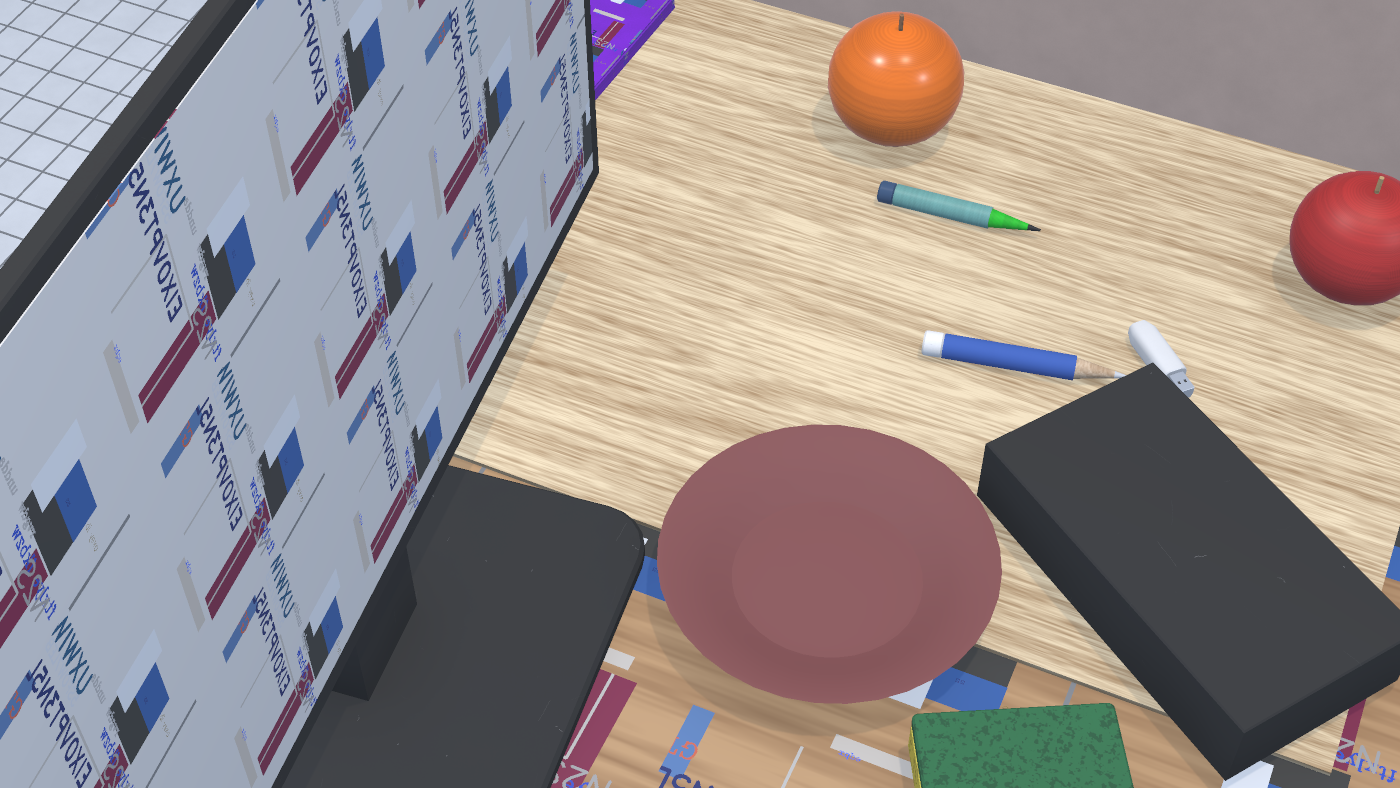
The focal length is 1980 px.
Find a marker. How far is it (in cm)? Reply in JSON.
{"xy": [948, 207], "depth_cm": 108.6}
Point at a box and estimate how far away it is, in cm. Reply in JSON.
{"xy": [1193, 567], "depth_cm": 88.9}
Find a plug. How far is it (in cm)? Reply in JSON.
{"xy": [1159, 354], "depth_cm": 101.2}
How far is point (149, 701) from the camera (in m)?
0.64
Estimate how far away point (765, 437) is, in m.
0.96
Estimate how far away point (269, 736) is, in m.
0.75
